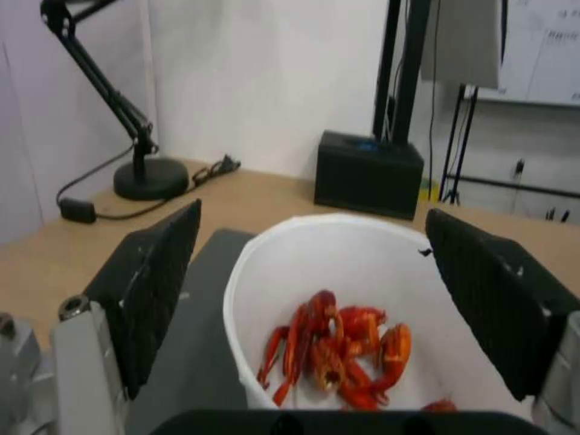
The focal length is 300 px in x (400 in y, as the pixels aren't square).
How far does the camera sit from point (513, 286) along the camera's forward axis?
8.1cm

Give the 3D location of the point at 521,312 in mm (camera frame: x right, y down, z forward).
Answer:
(64, 20, 79)

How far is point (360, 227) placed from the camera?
0.33 metres

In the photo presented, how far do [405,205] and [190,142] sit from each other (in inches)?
21.45

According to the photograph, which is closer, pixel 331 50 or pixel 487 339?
pixel 487 339

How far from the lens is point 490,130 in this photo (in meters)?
2.56

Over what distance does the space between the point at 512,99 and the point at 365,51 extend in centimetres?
243.3

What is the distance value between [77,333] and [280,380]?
23.7 cm

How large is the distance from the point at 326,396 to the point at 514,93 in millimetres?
2875

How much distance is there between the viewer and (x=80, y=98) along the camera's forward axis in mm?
765

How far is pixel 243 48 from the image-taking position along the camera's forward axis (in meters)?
0.68

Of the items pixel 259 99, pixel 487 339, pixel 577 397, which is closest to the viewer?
pixel 577 397

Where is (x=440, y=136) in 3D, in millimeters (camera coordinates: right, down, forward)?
(1382, -540, 2663)

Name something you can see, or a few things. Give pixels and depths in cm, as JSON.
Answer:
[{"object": "bowl", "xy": [338, 283], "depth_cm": 33.1}]

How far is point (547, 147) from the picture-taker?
2.52 metres

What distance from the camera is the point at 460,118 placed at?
8.507 feet

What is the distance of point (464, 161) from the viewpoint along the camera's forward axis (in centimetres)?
267.1

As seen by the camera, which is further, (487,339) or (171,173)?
(171,173)
